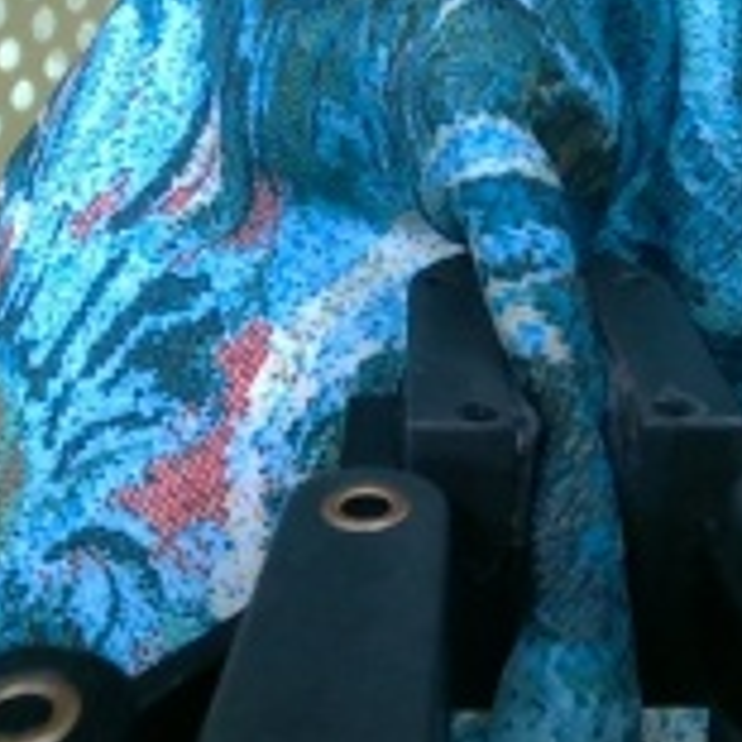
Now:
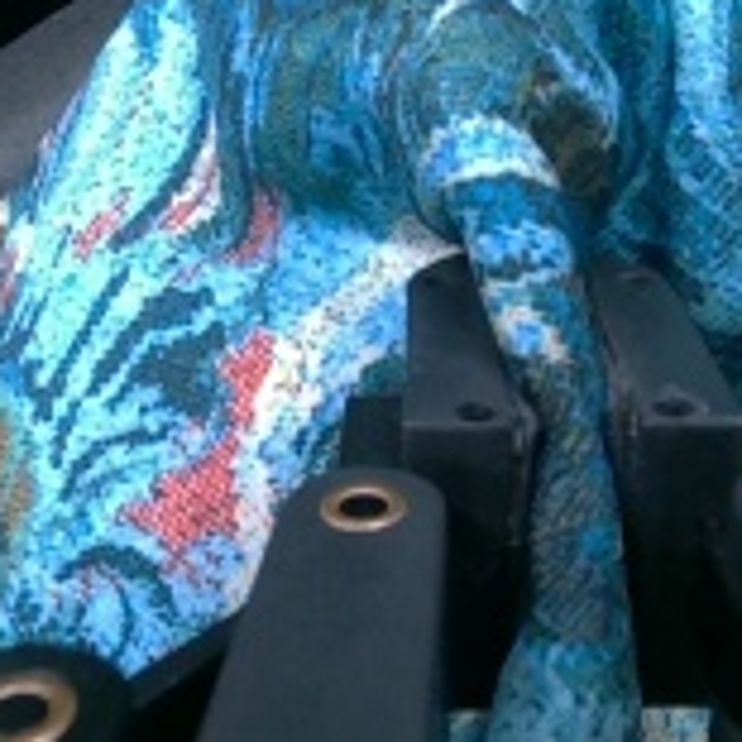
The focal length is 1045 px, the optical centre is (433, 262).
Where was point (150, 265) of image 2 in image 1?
moved
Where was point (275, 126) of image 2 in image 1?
moved
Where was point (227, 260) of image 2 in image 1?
moved
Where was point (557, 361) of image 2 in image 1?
moved
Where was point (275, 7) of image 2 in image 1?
moved
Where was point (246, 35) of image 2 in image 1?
moved
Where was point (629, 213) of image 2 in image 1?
moved
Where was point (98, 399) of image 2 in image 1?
moved
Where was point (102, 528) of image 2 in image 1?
moved
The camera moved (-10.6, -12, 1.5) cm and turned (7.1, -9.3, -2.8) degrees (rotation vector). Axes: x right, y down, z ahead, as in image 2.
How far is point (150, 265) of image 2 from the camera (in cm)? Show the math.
Match in image 1: it moved, so can't triangulate
Depth by eye: about 10.9 cm
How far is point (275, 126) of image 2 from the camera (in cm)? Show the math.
Match in image 1: it moved, so can't triangulate
Depth by eye: about 10.7 cm
